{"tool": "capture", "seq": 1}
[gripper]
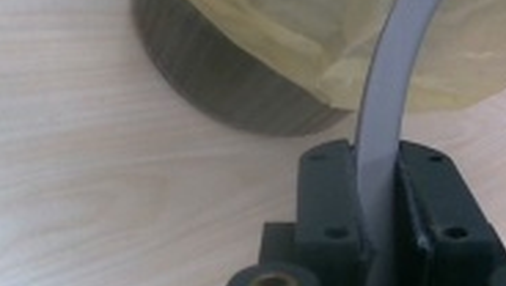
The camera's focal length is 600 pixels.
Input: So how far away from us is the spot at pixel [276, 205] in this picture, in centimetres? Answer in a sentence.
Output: I'd estimate 35.9 cm.
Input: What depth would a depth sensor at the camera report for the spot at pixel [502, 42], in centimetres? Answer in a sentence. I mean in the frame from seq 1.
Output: The depth is 25.9 cm.
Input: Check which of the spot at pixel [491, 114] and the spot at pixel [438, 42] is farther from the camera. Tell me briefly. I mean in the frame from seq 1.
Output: The spot at pixel [491, 114], by depth.
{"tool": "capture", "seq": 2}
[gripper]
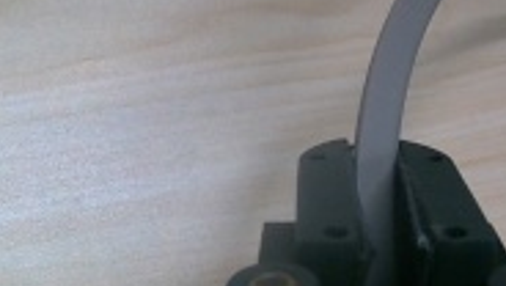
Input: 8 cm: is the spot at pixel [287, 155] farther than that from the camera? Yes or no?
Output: yes
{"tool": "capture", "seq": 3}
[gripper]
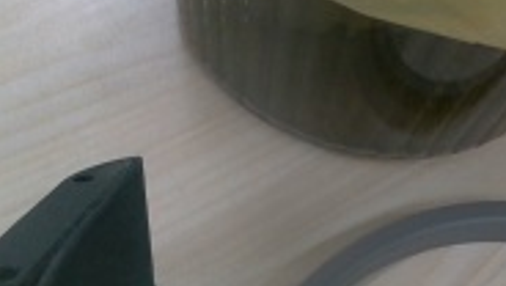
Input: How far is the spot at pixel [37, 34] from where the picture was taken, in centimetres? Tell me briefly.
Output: Close to 24.1 cm.
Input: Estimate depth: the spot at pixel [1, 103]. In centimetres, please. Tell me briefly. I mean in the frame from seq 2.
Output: Roughly 13.4 cm from the viewpoint.
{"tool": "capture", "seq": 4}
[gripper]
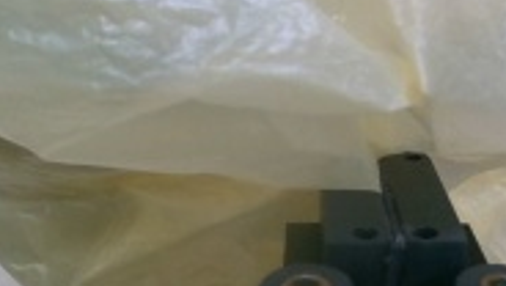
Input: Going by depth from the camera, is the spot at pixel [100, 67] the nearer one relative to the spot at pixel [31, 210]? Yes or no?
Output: yes
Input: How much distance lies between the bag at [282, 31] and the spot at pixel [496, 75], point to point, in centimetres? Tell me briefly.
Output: Around 4.0 cm.
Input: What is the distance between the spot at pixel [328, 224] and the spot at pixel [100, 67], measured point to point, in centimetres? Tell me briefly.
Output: Around 3.9 cm.
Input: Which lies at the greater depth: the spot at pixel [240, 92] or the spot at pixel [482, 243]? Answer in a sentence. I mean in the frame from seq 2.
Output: The spot at pixel [240, 92] is further.
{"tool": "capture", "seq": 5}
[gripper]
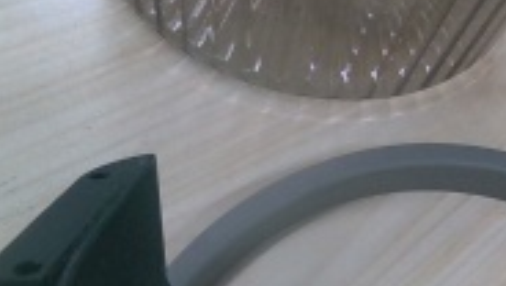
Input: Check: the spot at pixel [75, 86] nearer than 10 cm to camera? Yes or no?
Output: no
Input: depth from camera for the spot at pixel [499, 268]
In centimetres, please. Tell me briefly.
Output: Around 17.8 cm.
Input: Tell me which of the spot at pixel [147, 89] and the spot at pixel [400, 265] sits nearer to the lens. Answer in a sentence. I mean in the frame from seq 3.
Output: That would be the spot at pixel [400, 265].
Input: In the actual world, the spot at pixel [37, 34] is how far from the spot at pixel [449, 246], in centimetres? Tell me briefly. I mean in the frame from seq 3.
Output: ~17.5 cm
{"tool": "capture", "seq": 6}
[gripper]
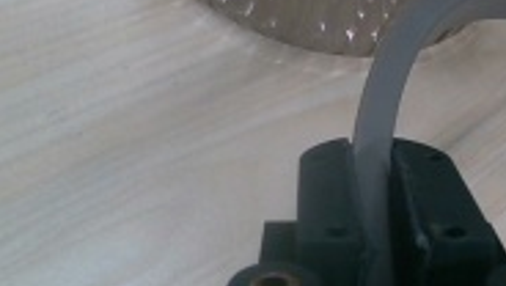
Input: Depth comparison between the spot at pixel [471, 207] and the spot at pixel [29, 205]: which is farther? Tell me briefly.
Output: the spot at pixel [29, 205]
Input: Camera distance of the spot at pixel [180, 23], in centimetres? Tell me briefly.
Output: Roughly 22.9 cm from the viewpoint.
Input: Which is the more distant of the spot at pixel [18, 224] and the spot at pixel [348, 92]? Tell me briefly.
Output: The spot at pixel [348, 92], by depth.
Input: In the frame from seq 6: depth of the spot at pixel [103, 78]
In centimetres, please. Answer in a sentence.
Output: It's about 21.2 cm away.
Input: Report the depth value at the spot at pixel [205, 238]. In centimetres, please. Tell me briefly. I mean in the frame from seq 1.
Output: Looks like 33.1 cm.
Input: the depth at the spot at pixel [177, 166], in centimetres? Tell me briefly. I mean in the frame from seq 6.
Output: 20.1 cm or so.
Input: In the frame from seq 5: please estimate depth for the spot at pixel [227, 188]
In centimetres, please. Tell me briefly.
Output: 18.3 cm or so.
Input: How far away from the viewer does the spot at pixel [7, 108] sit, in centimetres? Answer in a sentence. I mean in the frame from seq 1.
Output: It's 31.7 cm away.
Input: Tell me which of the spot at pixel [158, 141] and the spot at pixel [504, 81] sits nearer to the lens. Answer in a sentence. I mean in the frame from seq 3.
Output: The closer one is the spot at pixel [504, 81].
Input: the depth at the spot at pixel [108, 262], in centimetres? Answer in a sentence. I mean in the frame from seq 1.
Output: It's roughly 30.5 cm from the lens.
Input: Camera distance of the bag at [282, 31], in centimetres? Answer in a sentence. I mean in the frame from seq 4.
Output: The bag at [282, 31] sits about 8.8 cm away.
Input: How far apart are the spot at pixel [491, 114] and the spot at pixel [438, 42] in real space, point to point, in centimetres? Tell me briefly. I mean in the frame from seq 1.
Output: Just about 25.3 cm.
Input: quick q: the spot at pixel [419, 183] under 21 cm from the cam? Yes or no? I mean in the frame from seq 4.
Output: yes
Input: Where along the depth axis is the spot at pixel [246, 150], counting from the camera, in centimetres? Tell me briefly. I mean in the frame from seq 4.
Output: Depth: 9.6 cm.
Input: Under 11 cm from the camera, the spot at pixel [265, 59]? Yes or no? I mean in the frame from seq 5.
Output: no
